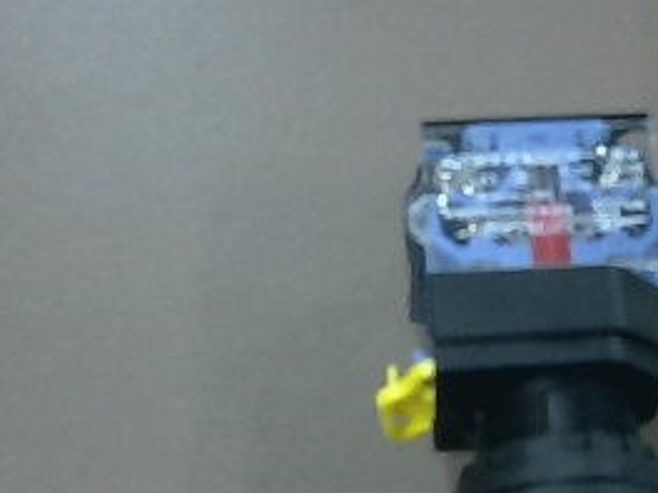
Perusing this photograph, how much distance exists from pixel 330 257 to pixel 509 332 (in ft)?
0.159

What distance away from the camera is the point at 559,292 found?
0.475 ft

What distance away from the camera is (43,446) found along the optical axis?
17.4 centimetres

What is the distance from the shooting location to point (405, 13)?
20.6 centimetres

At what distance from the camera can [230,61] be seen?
20.4cm

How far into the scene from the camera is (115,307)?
7.23 inches

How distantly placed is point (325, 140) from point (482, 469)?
0.073 meters

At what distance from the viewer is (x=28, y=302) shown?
0.185m

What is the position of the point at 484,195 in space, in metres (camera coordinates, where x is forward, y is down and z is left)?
(0.154, -0.007, -0.021)

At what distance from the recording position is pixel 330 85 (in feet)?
0.657

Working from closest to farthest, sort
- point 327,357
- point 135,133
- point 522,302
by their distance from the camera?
1. point 522,302
2. point 327,357
3. point 135,133

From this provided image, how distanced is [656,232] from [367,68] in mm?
69

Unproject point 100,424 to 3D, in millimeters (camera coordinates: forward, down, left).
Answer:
(175, 26, 33)

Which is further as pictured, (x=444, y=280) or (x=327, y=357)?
(x=327, y=357)

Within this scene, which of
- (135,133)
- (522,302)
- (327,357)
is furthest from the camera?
(135,133)

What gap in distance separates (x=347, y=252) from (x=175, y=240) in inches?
1.06

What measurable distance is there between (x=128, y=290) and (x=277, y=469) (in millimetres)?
38

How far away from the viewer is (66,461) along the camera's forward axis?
0.565ft

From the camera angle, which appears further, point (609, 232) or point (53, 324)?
point (53, 324)

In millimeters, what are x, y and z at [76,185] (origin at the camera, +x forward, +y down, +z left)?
(194, -9, 40)

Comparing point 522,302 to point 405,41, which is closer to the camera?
point 522,302

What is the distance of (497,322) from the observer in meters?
0.143

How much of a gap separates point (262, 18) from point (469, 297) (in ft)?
0.269
